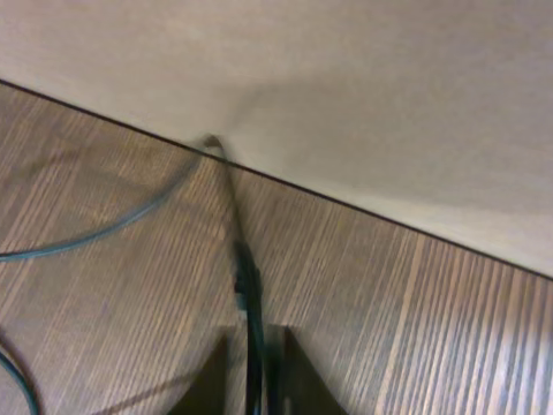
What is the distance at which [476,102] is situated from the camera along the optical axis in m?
0.12

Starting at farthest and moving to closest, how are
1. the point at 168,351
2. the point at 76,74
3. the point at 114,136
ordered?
1. the point at 114,136
2. the point at 168,351
3. the point at 76,74

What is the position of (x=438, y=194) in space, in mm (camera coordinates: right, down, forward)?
(80, -7, 187)

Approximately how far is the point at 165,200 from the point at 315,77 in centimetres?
14.0

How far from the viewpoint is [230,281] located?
0.23 m

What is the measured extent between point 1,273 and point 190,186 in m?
0.12

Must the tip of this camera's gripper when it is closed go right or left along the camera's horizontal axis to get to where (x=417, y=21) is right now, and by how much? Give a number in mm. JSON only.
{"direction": "right", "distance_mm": 40}

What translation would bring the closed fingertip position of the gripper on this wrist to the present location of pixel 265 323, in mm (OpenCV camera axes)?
(-2, 36, 133)

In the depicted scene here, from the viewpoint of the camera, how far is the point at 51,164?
23.1cm

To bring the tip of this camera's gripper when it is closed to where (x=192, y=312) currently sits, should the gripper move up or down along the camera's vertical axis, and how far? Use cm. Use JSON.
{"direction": "down", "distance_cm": 2.9}

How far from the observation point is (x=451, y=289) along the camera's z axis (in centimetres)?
24.7

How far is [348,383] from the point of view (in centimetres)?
22.7

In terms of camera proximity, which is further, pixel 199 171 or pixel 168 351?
pixel 199 171

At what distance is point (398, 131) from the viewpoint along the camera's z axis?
0.15 m

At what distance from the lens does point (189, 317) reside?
0.731ft

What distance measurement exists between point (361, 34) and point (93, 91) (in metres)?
0.16

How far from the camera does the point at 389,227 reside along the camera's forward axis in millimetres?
250

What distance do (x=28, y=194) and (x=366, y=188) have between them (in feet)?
0.68

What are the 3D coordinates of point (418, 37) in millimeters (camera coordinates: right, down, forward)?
(37, -45, 100)

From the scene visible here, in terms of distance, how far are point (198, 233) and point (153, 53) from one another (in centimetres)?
11.5

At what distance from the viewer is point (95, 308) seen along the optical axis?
0.22 metres

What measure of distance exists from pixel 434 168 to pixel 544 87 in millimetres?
64

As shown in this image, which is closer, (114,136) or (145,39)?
(145,39)

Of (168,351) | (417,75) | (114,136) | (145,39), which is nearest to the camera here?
(417,75)

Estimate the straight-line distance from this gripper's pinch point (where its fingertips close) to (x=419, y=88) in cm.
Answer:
9.0

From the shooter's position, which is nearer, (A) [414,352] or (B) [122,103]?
(B) [122,103]

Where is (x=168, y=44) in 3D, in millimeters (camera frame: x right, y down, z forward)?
(-41, -62, 141)
